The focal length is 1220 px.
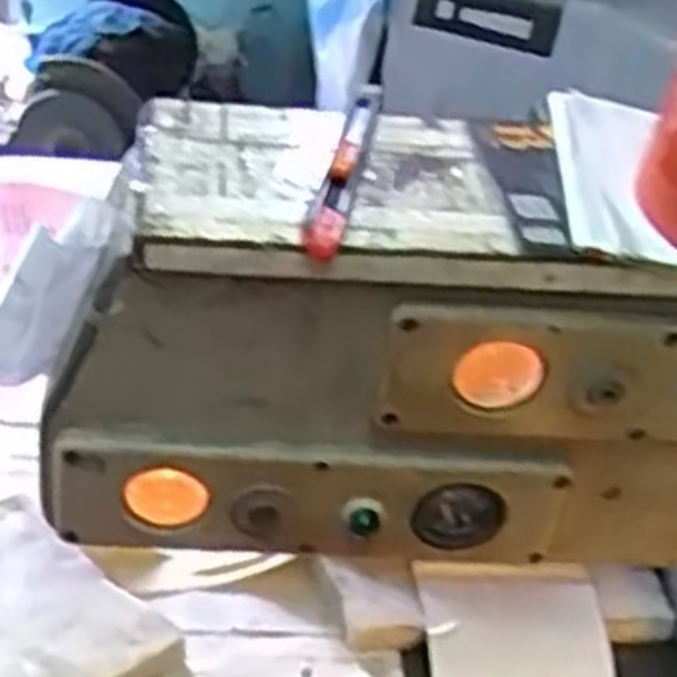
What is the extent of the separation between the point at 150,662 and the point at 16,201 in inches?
20.15

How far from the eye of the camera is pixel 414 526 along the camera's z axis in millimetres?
575

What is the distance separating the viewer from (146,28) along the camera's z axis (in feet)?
4.514

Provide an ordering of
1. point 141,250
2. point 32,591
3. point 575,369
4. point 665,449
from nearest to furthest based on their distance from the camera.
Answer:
point 141,250 → point 575,369 → point 665,449 → point 32,591

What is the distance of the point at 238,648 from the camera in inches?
26.65

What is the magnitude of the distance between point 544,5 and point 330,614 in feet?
2.139

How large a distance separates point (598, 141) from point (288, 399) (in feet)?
0.647

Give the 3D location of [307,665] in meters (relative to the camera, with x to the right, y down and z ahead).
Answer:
(-0.017, 0.180, 0.671)

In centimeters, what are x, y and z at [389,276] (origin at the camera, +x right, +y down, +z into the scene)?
(2.0, -2.5, 48.6)

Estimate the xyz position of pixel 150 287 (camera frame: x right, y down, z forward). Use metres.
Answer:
(-0.076, -0.021, 0.489)

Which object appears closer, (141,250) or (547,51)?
(141,250)

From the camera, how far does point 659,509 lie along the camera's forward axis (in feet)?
1.960

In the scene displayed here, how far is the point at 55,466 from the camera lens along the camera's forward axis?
54.3 cm

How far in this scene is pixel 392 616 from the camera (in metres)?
0.684

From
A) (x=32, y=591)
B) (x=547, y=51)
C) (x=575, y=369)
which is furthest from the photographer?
(x=547, y=51)

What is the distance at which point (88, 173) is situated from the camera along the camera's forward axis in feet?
3.558

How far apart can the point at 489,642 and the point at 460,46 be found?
659 mm

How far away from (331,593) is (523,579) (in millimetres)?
112

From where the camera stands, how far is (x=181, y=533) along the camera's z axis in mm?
576

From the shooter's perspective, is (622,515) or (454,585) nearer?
(622,515)

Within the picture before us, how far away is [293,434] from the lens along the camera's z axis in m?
0.542

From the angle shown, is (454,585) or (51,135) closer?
(454,585)

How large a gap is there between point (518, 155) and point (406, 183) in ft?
0.181
